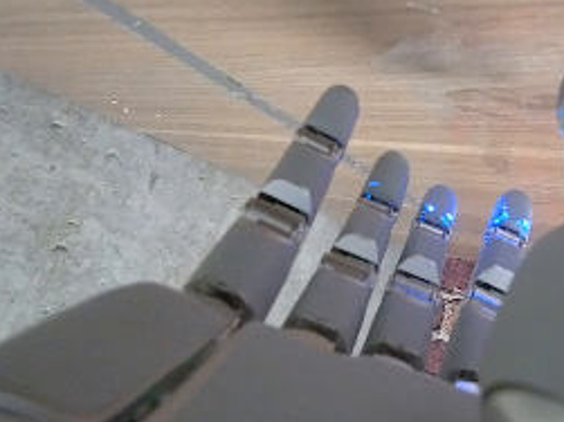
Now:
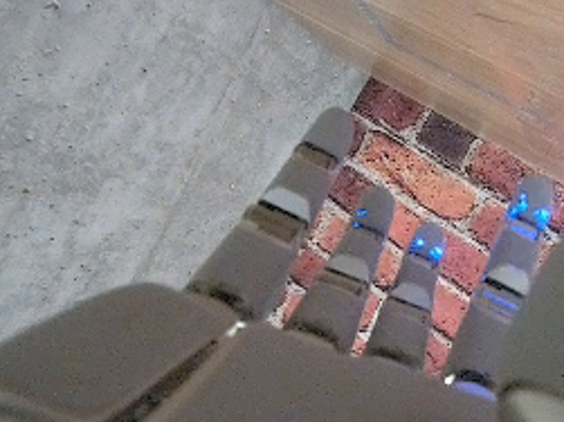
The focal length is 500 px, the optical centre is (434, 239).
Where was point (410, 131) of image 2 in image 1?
hidden
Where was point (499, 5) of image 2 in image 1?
[553, 189]
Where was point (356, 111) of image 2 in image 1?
hidden
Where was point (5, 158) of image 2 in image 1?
out of view
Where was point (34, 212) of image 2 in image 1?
out of view
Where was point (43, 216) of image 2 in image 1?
out of view
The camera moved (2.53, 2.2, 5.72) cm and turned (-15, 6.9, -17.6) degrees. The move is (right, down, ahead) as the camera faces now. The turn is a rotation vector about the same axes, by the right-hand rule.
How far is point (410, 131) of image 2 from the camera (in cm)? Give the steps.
Match in image 1: hidden, so can't triangulate
Estimated depth ≈ 77.6 cm
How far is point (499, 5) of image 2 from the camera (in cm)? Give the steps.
Match in image 1: (553, 189)
Lens distortion: small, but non-square pixels can throw off triangulation
Estimated depth ≈ 28.9 cm
